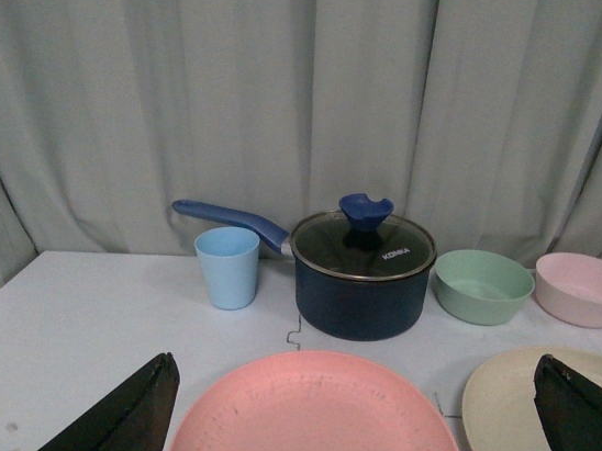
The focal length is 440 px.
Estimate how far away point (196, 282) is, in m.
0.606
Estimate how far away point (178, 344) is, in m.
0.498
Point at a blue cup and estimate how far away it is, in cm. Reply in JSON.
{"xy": [227, 245], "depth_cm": 55.7}
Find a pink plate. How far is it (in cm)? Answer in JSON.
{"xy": [305, 435], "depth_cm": 38.8}
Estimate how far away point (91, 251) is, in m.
0.666
